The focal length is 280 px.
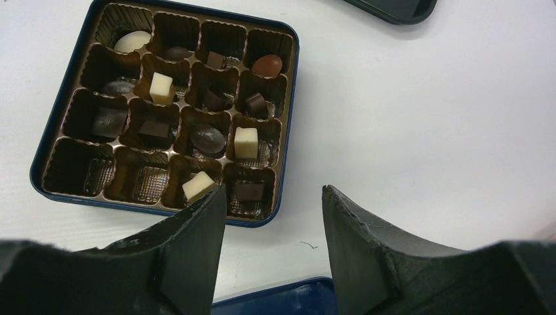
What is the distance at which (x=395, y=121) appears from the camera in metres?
0.310

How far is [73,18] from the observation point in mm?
299

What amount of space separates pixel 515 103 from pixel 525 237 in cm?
15.5

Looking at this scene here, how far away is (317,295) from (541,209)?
26.3cm

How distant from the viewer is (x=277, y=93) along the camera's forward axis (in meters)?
0.275

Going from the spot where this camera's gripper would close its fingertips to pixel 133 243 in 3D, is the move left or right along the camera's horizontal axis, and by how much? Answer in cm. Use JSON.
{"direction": "left", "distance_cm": 3.6}

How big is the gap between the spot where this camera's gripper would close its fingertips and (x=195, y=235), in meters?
0.063

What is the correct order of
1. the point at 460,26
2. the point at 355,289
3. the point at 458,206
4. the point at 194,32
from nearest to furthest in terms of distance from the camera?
the point at 355,289 → the point at 194,32 → the point at 458,206 → the point at 460,26

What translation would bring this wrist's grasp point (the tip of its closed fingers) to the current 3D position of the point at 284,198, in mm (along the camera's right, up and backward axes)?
(9, -22, -127)

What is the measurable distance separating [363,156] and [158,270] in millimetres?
262

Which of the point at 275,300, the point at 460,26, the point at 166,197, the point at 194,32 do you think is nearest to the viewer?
the point at 166,197

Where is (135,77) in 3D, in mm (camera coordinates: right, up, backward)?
(-139, 79, -277)

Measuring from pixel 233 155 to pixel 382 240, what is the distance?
192mm

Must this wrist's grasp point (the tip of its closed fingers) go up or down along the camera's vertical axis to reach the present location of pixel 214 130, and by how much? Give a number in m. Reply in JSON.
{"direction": "up", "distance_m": 0.043}

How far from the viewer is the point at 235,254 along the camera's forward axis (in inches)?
10.15

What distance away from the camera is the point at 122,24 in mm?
270

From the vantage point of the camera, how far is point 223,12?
0.839 ft

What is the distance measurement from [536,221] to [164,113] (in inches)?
15.44

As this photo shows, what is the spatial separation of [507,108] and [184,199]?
0.375 m

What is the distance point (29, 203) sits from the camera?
0.250 metres

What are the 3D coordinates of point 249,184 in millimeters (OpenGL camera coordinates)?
(-24, -22, -248)

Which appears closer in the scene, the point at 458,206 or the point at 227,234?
the point at 227,234

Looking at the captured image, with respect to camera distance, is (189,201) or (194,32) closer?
(189,201)

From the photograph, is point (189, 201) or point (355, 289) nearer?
point (355, 289)

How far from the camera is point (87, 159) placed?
0.247 m

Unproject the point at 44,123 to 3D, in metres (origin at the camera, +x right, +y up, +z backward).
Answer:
(-0.222, 0.033, -0.269)

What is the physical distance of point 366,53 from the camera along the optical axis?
0.328 meters
